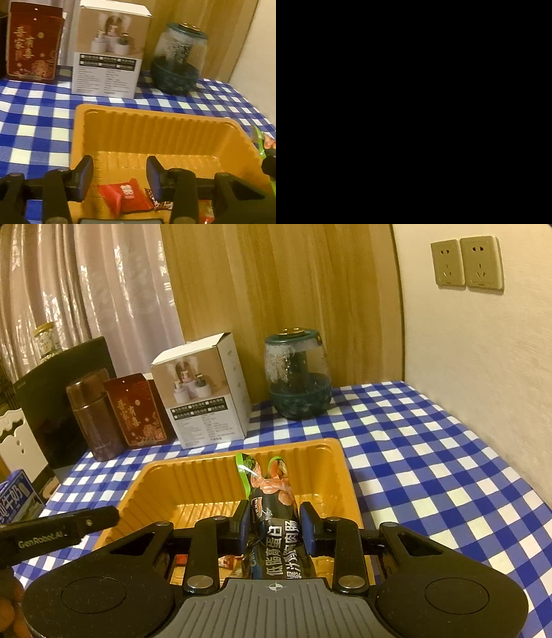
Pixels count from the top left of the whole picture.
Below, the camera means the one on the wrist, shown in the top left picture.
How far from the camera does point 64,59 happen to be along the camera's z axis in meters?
0.515

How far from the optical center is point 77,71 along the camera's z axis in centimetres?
40.5

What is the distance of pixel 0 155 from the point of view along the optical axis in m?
0.249

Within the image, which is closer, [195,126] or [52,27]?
[195,126]

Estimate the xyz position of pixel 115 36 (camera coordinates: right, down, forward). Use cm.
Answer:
(-4.1, -13.8, 37.8)

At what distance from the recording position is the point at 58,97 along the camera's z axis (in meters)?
0.402

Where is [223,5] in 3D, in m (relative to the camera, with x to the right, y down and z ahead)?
(0.255, -0.308, 0.547)

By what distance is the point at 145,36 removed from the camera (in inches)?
15.35

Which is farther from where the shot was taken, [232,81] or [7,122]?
[232,81]

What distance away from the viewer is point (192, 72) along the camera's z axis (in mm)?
494

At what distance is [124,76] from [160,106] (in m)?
0.102

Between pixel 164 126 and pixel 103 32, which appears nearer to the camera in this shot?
pixel 164 126

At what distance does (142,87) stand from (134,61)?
11.5cm

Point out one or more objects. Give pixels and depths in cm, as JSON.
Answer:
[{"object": "orange tray", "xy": [155, 127], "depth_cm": 32.2}]

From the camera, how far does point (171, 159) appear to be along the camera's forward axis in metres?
0.339

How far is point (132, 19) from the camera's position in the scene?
14.32 inches

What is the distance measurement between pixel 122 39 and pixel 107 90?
0.112 m

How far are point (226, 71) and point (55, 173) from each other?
71.7 centimetres
